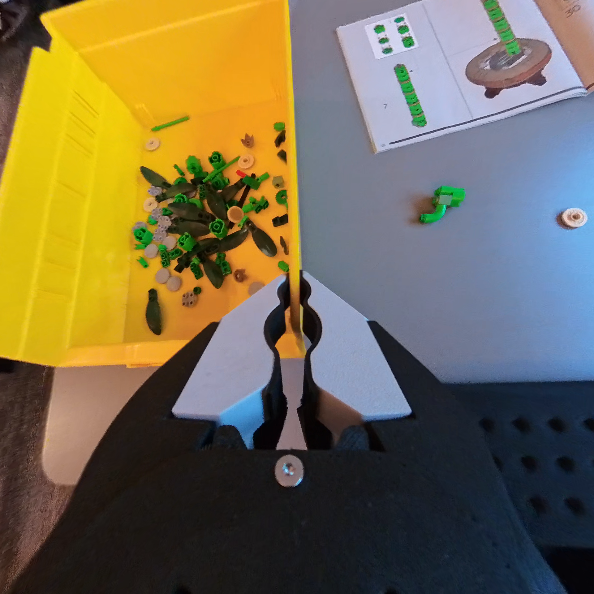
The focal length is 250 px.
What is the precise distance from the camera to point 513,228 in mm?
219

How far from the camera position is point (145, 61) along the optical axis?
24.0 centimetres

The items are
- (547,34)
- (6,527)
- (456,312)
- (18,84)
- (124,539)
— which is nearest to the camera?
(124,539)

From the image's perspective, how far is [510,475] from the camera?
0.167 metres

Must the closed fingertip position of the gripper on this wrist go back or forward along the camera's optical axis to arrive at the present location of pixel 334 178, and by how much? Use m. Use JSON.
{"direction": "forward", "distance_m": 0.102}

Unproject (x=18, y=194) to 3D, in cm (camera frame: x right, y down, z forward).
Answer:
(-20.5, -7.6, 18.4)

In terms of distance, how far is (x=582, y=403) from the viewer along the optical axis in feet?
0.560

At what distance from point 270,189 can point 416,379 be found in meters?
0.240

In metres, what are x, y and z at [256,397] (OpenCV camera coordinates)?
(-0.011, 0.028, 0.069)

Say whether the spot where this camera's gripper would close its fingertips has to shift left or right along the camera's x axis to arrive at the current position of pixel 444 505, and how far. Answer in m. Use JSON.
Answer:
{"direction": "right", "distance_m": 0.027}

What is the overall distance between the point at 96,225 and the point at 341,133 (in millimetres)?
261

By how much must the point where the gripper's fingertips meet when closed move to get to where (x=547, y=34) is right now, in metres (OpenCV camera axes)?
(0.248, -0.244, 0.093)

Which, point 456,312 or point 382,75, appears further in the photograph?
point 382,75

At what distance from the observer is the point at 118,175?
0.264 meters

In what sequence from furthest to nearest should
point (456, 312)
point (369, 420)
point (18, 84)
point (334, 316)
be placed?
point (18, 84)
point (456, 312)
point (334, 316)
point (369, 420)

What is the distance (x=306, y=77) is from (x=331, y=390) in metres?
0.351

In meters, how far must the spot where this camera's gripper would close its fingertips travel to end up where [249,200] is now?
0.142

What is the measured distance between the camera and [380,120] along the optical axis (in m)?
0.260

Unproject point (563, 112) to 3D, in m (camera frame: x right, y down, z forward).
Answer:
(0.249, -0.172, 0.233)

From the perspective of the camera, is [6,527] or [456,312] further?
[6,527]

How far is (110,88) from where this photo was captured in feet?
0.853

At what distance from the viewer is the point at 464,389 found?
7.38 inches

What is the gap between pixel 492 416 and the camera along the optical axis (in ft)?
0.577

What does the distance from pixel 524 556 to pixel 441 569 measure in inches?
0.67

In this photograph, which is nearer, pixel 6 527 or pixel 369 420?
pixel 369 420

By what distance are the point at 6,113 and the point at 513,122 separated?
7.843 feet

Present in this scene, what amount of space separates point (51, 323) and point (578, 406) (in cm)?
38.8
